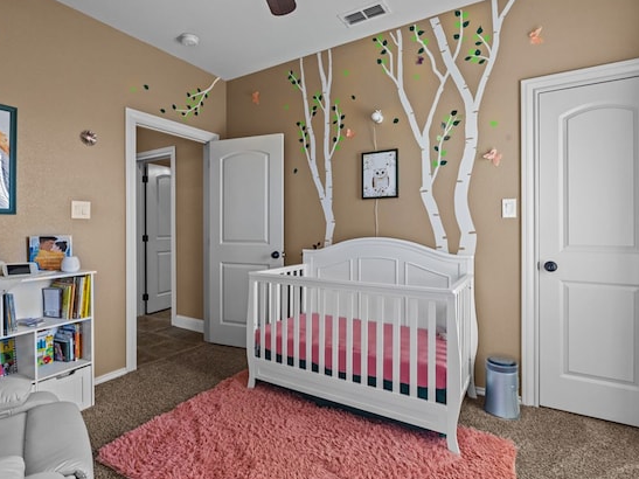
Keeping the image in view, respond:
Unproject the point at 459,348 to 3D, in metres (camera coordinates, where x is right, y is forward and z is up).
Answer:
(0.69, 1.87, -0.54)

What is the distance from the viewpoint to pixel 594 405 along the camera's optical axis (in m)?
2.21

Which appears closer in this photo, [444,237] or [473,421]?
[473,421]

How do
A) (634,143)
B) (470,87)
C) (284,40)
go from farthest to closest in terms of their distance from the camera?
(284,40) > (470,87) > (634,143)

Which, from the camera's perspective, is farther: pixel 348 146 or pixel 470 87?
pixel 348 146

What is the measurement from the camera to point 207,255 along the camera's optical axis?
11.8ft

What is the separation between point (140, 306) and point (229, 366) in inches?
89.5

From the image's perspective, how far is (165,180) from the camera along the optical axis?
190 inches

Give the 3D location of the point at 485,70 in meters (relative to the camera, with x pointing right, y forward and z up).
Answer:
(1.08, 2.47, 1.10)

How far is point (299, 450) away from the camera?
179cm

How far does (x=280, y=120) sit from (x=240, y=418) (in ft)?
8.03

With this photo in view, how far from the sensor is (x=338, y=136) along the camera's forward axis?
3.05 metres

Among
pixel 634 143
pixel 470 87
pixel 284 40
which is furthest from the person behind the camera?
pixel 284 40

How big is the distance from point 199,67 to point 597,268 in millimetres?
3428

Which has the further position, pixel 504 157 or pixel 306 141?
pixel 306 141

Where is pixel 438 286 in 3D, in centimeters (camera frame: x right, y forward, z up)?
(79, 251, -32)

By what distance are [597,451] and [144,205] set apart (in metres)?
4.76

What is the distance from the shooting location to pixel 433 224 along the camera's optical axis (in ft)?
8.69

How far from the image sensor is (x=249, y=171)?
132 inches

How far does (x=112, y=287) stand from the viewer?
2735mm

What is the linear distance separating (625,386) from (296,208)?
2.48 m

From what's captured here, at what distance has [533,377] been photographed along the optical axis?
7.74 feet

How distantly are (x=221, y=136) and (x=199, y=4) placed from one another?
53.1 inches
